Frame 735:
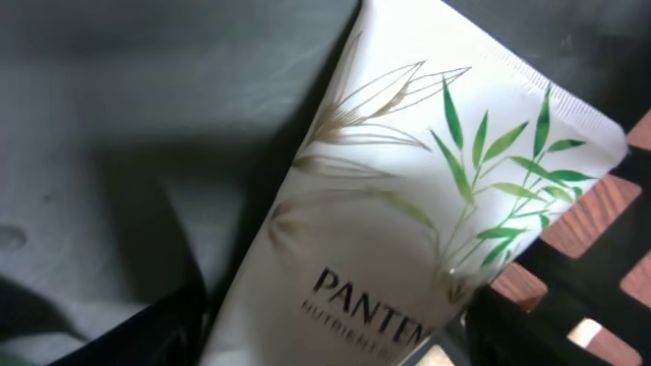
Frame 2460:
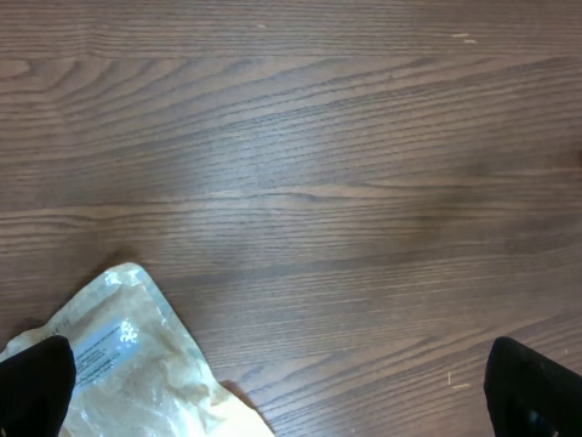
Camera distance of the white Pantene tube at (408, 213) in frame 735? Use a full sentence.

The picture puts the white Pantene tube at (408, 213) in frame 735 at a depth of 7.9 centimeters.

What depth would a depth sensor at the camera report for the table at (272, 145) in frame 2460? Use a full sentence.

The table at (272, 145) in frame 2460 appears at a camera distance of 36.7 centimeters.

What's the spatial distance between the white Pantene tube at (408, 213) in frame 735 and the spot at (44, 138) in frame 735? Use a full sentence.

A straight line from the white Pantene tube at (408, 213) in frame 735 to the spot at (44, 138) in frame 735 would be 8.1 centimeters long.

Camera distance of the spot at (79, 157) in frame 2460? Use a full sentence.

Looking through the camera, the spot at (79, 157) in frame 2460 is about 32.7 centimeters away.

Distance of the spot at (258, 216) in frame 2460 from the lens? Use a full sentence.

Measured from the camera, the spot at (258, 216) in frame 2460 is 36.6 centimeters away.

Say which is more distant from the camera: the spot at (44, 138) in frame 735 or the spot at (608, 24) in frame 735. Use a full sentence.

Seen from the camera, of the spot at (44, 138) in frame 735 and the spot at (608, 24) in frame 735 the further one is the spot at (608, 24) in frame 735.

